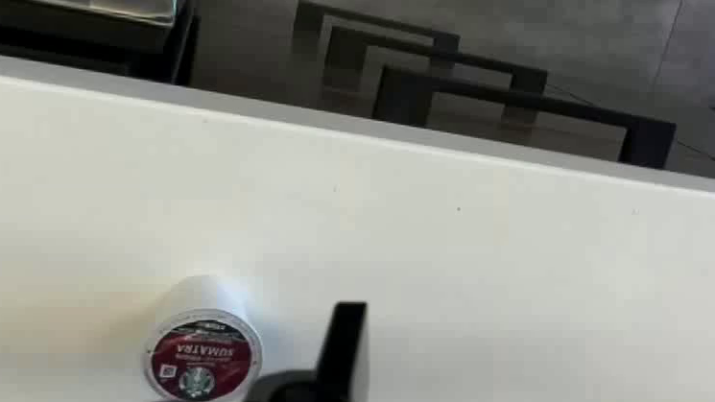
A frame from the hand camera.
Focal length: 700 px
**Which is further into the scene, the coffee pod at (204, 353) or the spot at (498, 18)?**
spot at (498, 18)

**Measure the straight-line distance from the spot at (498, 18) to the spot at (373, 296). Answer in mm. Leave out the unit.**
913

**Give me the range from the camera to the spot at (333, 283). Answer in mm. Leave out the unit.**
356

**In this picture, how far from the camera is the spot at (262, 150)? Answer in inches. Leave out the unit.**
13.0

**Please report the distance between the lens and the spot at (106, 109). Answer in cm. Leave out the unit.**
31.5

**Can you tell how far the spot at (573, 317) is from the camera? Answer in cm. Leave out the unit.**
38.7

